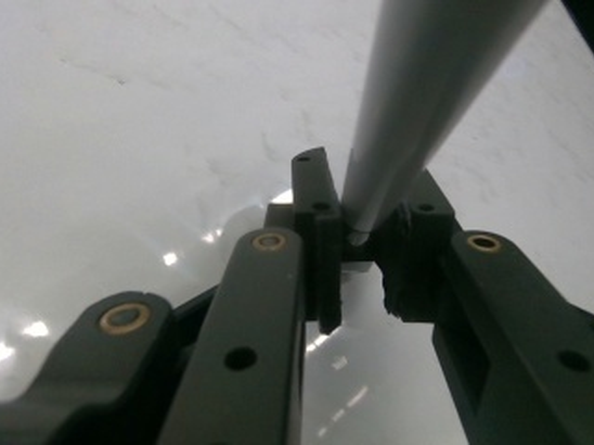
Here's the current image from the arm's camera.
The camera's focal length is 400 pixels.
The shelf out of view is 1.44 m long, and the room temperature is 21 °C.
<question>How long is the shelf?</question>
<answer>The shelf is 1.44 m long.</answer>
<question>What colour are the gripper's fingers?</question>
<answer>The gripper's fingers are dark grey, almost black.</answer>
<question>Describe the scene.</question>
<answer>A dark robotic gripper holds a smooth, pale grey stick between its fingers. Behind it is a shiny whitish surface with faint smudges and bright reflections of lights.</answer>
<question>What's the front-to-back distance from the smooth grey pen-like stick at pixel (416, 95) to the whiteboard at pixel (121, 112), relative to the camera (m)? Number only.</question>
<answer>0.07</answer>
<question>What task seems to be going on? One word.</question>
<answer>Gripping</answer>
